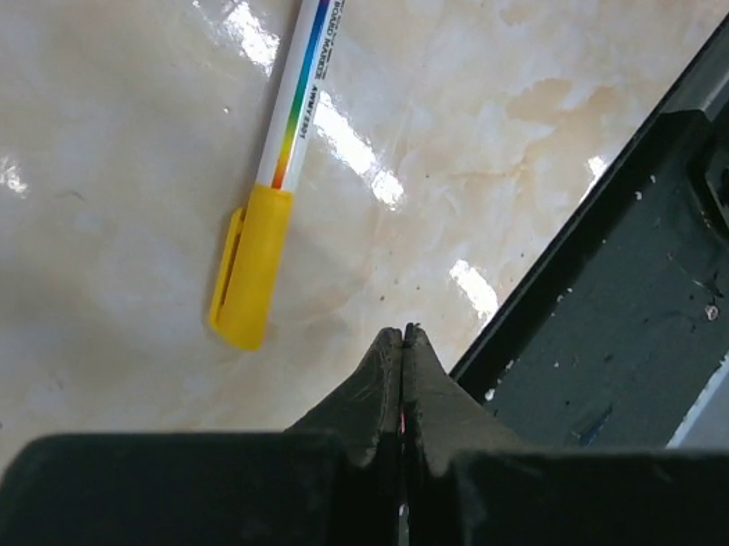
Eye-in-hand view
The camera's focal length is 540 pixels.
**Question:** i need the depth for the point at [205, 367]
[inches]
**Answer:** Approximately 6.0 in

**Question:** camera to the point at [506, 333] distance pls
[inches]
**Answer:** Approximately 8.0 in

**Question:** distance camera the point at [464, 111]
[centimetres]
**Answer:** Approximately 17.1 cm

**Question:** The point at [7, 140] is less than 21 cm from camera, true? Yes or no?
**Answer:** Yes

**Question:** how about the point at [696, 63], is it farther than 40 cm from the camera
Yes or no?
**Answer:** No

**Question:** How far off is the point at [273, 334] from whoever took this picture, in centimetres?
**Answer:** Approximately 15.9 cm

